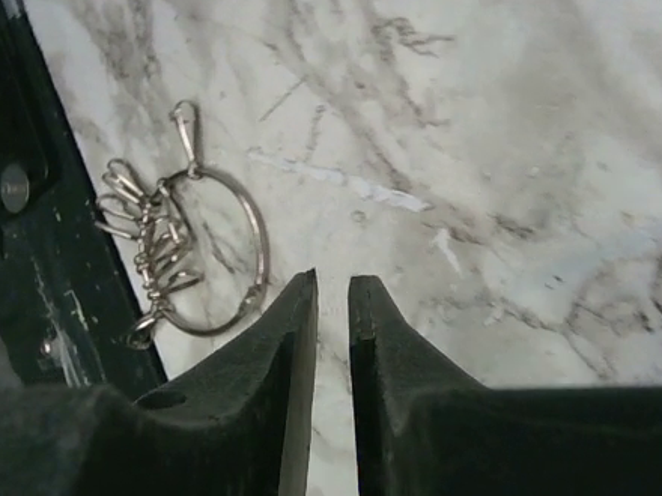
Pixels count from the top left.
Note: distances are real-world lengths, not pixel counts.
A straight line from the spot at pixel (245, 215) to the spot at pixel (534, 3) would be 6.1 inches long.
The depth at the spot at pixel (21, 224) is 15.0 inches.
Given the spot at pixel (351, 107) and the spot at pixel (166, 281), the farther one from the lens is the spot at pixel (166, 281).
